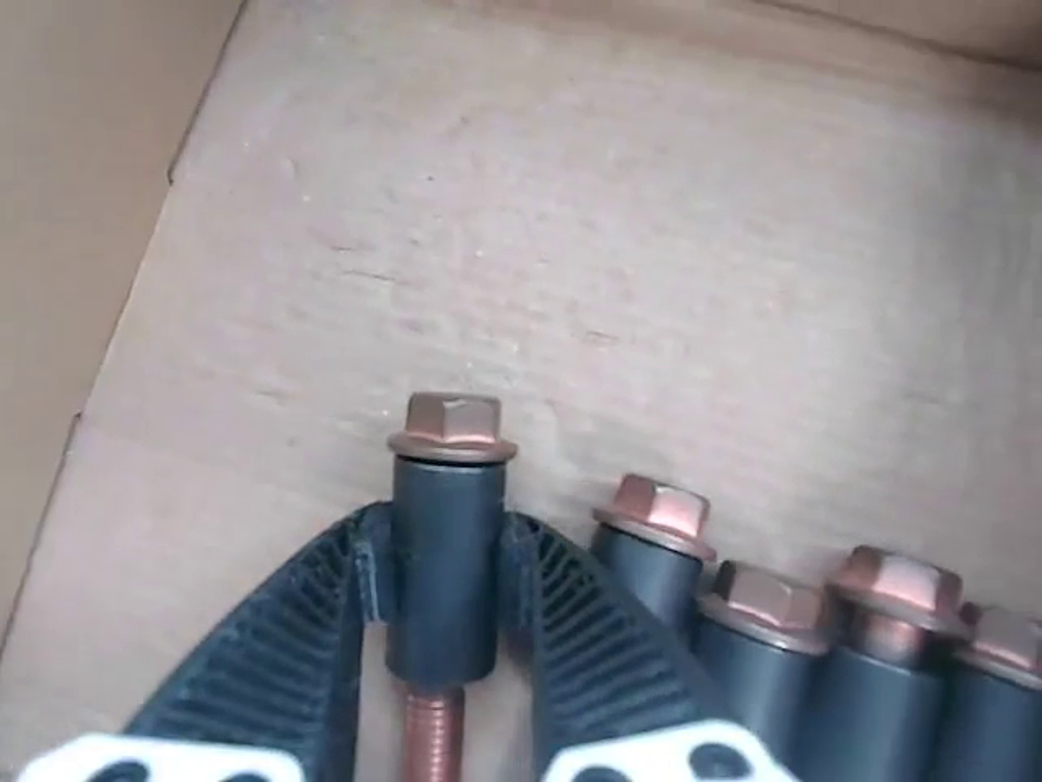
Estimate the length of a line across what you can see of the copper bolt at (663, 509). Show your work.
Physical span ≈ 1.0 cm
Edge pixels: (652, 541), (672, 486)
Span in pixels = sqrt((672 - 652)^2 + (541 - 486)^2) = 59 px
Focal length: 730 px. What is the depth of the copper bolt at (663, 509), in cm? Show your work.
Distance from the camera = focal length * physical span / span in pixels = 730 * 1.0 / 59 = 12.4 cm
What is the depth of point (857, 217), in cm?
14.2
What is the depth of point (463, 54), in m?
0.16
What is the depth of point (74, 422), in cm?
15.5
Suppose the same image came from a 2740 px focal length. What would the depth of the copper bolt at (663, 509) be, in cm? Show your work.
Distance from the camera = focal length * physical span / span in pixels = 2740 * 1.0 / 59 = 46.4 cm
